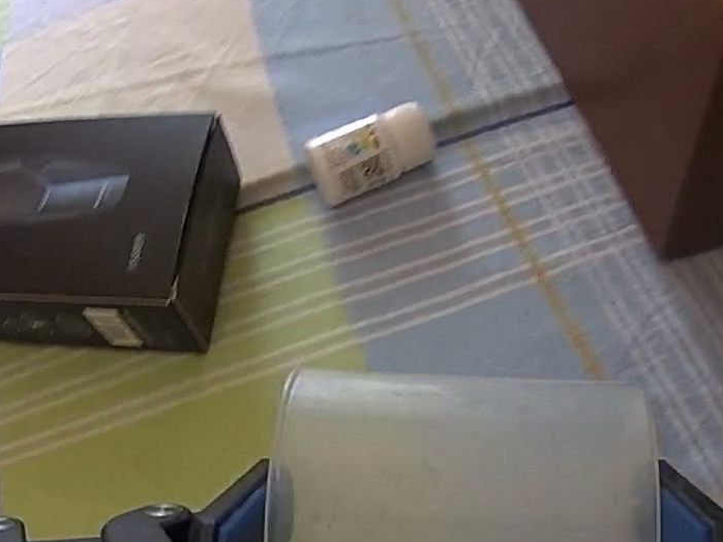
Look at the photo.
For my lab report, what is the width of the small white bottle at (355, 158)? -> 27 mm
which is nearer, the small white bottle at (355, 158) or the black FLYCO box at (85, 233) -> the black FLYCO box
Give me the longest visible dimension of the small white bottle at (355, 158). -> 49 mm
